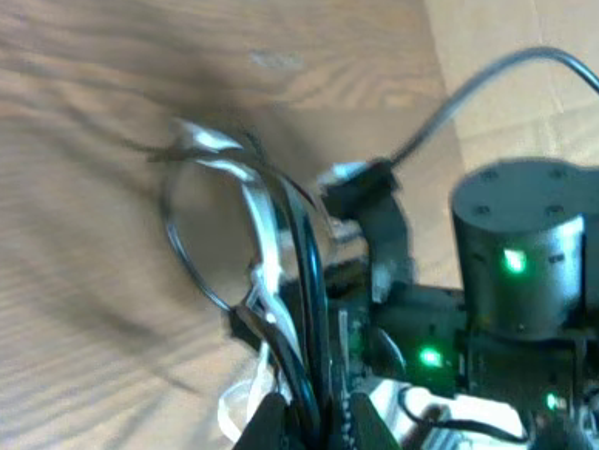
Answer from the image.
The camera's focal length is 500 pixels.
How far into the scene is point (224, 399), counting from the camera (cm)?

35.9cm

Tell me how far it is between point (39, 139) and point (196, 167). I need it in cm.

11.5cm

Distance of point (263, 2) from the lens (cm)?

48.7cm

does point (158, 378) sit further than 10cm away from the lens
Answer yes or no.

yes

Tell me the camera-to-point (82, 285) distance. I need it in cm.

29.1cm

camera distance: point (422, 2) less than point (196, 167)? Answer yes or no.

no

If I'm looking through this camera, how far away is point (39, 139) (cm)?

28.7cm

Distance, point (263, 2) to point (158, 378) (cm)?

35.6cm

